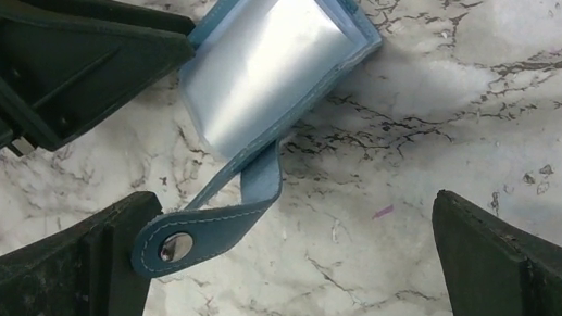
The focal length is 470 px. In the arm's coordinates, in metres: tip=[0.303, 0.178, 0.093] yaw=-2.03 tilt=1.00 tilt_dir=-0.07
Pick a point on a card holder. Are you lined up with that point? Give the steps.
Card holder: at (284, 35)
Where the gripper would land if lowered straight down: (390, 184)
Gap right in the picture ~ -0.039 m
Gap up in the picture ~ 0.069 m
Picture right, in the arm's axes = (cos(yaw), sin(yaw)) = (cos(-2.03), sin(-2.03)) = (-0.443, -0.896)
Picture up, in the arm's axes = (-sin(yaw), cos(yaw)) = (0.896, -0.443)
Move = gap right * picture right + gap up * picture up = -0.039 * (-0.443, -0.896) + 0.069 * (0.896, -0.443) = (0.079, 0.004) m
Goal = tip + move = (0.303, 0.178) + (0.079, 0.004) = (0.382, 0.182) m
Length of the move = sqrt(0.079**2 + 0.004**2) = 0.079 m
Lined up (within 0.02 m)? 0.079 >= 0.02, so no
